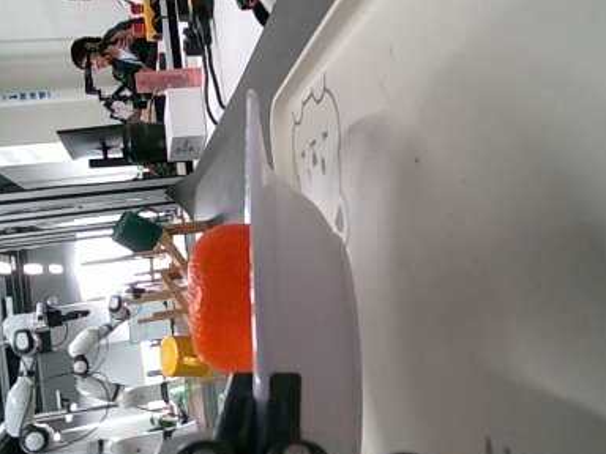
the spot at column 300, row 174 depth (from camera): 41.6cm
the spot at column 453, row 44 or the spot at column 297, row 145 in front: the spot at column 453, row 44
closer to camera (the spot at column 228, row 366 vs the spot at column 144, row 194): the spot at column 228, row 366
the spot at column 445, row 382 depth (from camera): 23.8cm
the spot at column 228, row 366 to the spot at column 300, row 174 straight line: 22.3cm
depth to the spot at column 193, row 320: 21.6cm
